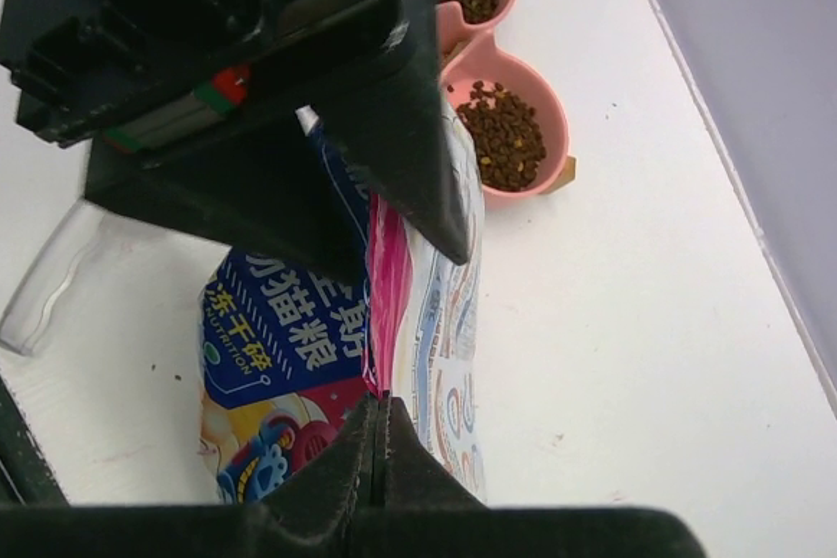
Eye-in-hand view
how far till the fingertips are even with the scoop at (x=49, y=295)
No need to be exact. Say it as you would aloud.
seventeen centimetres
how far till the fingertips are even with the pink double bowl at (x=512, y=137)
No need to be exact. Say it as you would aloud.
thirty-six centimetres
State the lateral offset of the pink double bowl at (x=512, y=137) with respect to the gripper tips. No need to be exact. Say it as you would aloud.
right by ten centimetres
